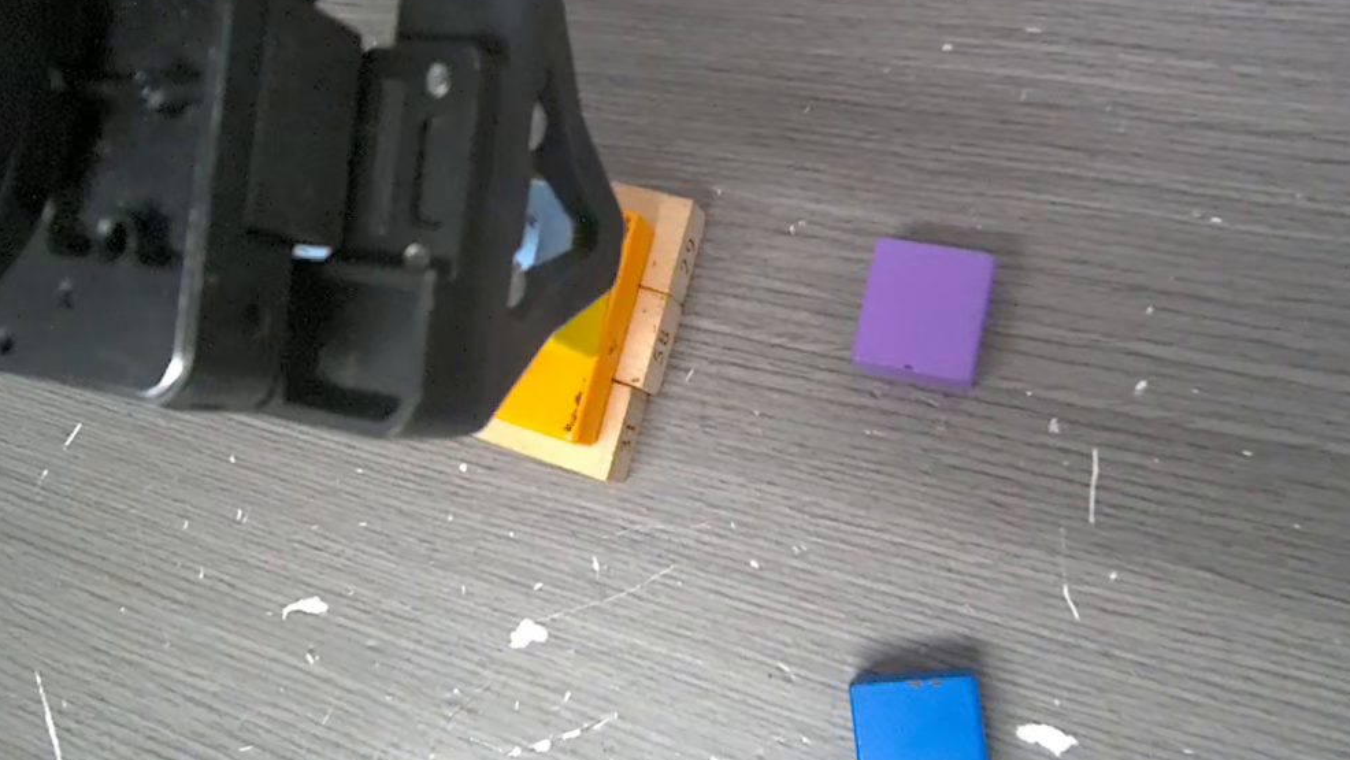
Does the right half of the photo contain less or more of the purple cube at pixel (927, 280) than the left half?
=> more
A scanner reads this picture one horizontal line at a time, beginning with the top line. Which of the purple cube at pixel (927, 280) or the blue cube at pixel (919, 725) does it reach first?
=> the purple cube
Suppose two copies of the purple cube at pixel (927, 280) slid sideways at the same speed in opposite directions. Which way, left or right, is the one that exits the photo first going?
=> right
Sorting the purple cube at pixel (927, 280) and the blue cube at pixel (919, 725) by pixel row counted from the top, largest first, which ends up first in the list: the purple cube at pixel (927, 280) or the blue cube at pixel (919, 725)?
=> the blue cube
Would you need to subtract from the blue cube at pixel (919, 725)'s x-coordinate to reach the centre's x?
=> yes
